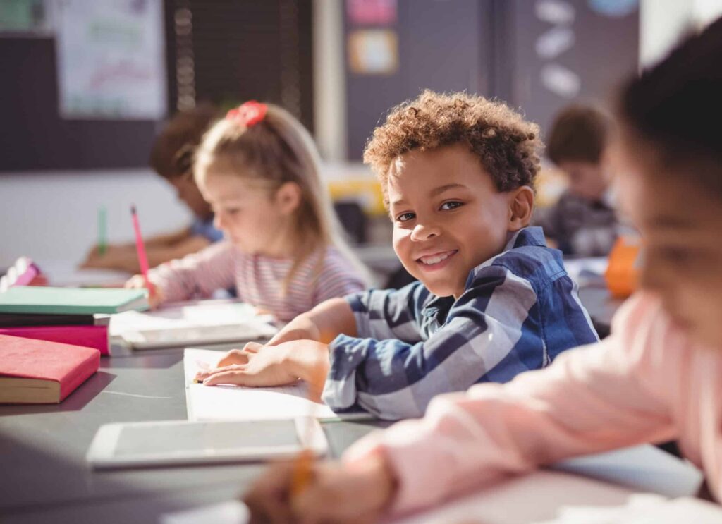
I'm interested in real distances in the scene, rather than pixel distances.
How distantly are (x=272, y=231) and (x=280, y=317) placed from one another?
339mm

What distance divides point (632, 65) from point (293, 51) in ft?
13.7

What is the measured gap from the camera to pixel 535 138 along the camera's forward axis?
1.15m

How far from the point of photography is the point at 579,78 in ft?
16.0

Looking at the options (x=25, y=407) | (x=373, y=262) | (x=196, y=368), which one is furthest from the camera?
(x=373, y=262)

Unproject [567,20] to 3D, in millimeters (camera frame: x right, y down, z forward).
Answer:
(1275, -1486, 4812)

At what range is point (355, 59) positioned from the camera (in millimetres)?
4520

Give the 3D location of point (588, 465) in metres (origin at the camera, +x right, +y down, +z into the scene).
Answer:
(0.20, 0.18, 0.69)

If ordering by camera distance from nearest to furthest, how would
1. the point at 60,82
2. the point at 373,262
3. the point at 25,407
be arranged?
the point at 25,407 < the point at 373,262 < the point at 60,82

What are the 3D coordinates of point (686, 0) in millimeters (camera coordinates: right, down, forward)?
(1288, -1036, 3092)

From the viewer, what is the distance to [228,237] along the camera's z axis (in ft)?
6.53

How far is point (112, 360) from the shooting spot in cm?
120

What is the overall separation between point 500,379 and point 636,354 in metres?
0.26

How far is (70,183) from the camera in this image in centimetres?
403

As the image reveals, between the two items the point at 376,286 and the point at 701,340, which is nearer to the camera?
the point at 701,340

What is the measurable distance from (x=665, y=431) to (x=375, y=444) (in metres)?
0.26

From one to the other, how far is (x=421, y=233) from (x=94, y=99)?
11.3 ft

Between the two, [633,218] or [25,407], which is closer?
[633,218]

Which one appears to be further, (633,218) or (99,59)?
(99,59)

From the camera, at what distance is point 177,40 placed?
4262mm

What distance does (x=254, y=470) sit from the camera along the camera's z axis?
0.71 m

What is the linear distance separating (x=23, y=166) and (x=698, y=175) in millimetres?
3960

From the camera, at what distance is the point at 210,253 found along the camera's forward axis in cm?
211
